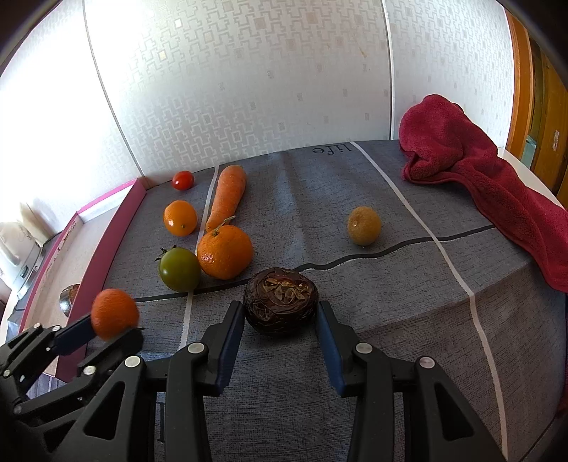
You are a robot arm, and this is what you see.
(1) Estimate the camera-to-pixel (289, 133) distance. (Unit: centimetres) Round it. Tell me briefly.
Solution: The estimated depth of pixel (289, 133) from the camera is 27 cm.
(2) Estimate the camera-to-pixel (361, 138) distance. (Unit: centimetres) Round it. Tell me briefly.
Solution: The estimated depth of pixel (361, 138) from the camera is 28 cm.
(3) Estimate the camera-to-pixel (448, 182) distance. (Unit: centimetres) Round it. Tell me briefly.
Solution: The estimated depth of pixel (448, 182) from the camera is 18 cm.
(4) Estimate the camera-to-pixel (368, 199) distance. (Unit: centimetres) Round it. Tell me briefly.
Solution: The estimated depth of pixel (368, 199) from the camera is 18 cm.
